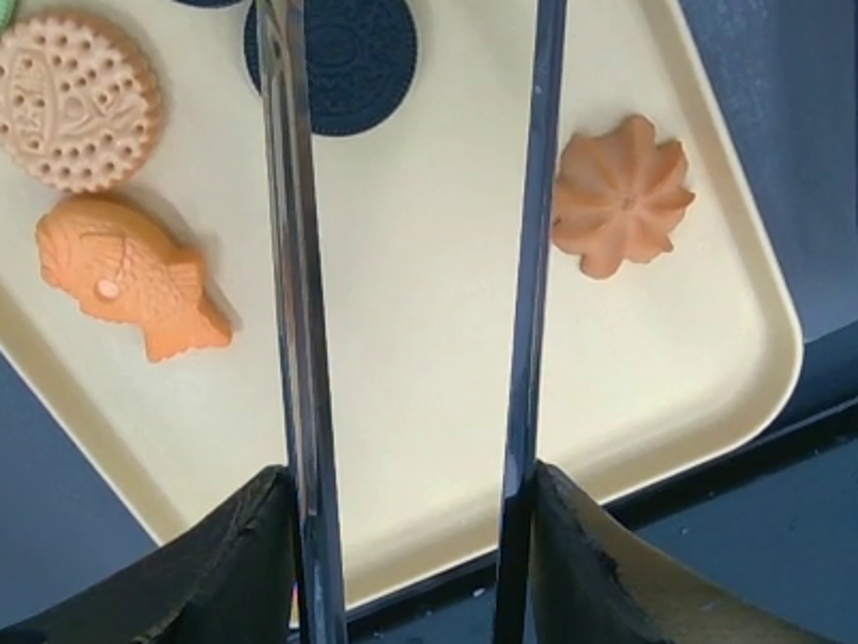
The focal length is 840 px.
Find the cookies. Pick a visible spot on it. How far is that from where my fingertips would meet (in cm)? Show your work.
Where the fingertips would meet: at (410, 485), depth ~ 14.9 cm
Cookies: at (69, 99), depth ~ 22.8 cm
Forward = object depth - fingertip depth = 22.8 - 14.9 = 7.9 cm
Right of the fingertips ~ -9.3 cm
Down from the fingertips ~ -9.6 cm
Straight-line distance = sqrt(forward**2 + right**2 + down**2) = sqrt(7.9**2 + (-9.3)**2 + (-9.6)**2) = 15.5 cm
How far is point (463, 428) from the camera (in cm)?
28.1
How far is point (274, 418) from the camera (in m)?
0.282
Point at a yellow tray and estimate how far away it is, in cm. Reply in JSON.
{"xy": [651, 399], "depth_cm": 27.4}
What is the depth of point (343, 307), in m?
0.263
